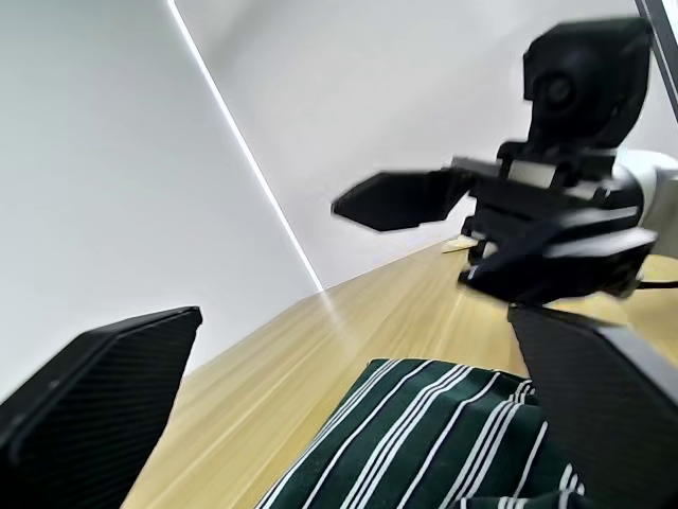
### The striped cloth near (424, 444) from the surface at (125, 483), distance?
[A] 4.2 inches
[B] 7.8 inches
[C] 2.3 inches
B

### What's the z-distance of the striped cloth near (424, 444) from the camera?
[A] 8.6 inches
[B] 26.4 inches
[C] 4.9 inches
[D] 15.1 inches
A

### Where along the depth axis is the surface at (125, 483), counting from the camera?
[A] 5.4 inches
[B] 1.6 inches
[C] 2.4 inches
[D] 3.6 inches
C

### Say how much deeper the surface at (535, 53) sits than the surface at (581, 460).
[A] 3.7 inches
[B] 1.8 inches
A

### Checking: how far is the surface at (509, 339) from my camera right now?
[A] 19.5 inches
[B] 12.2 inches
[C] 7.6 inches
B

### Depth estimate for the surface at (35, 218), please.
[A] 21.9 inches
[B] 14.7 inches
A

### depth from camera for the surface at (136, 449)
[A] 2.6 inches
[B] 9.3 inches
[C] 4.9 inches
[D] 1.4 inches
A

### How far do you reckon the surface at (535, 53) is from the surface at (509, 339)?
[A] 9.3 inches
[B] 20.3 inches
A

